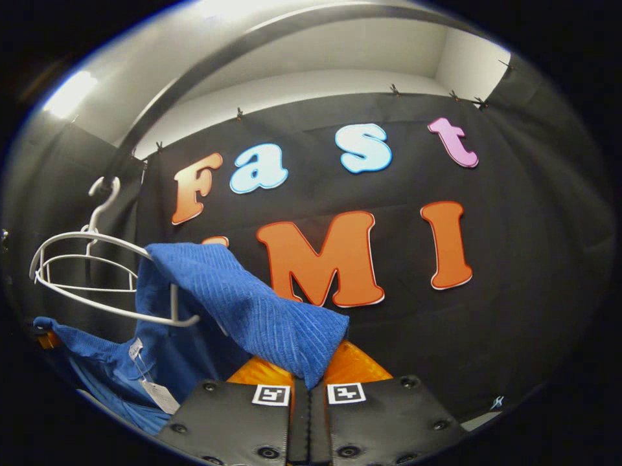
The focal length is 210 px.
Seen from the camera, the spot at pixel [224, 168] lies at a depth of 88 centimeters.
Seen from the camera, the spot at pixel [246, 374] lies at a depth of 8 centimeters.
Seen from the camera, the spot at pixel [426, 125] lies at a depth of 72 centimeters.
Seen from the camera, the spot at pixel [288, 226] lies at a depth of 70 centimeters.
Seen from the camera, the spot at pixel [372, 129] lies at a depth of 77 centimeters.
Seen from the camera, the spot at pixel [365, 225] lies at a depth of 63 centimeters.
